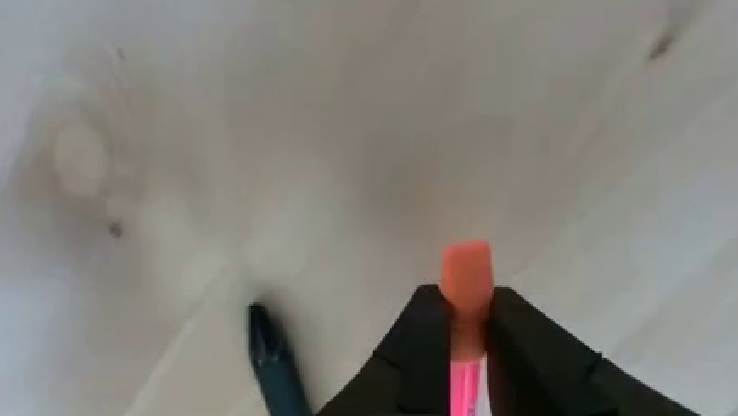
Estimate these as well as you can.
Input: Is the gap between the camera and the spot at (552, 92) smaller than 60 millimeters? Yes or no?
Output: no
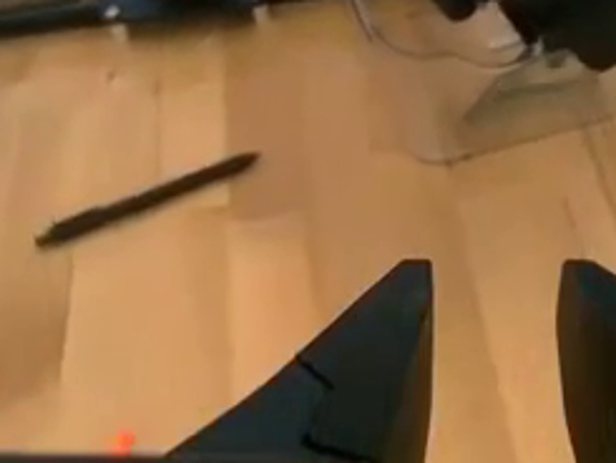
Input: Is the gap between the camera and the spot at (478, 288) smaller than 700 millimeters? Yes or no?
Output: yes
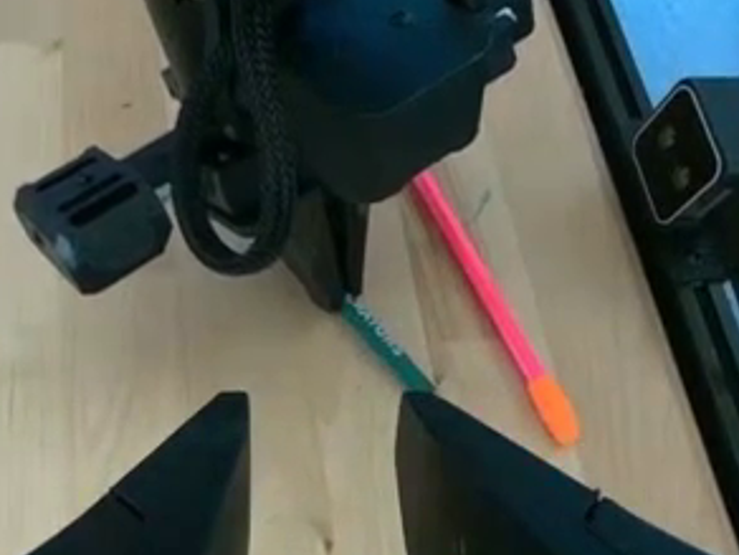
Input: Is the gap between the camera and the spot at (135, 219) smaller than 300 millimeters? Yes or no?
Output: yes
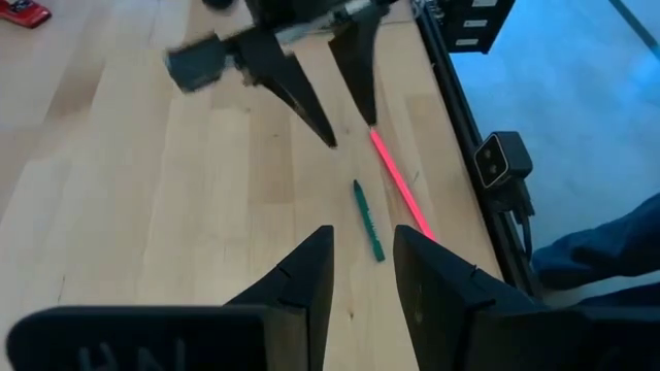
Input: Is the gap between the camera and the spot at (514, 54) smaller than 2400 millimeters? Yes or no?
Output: yes
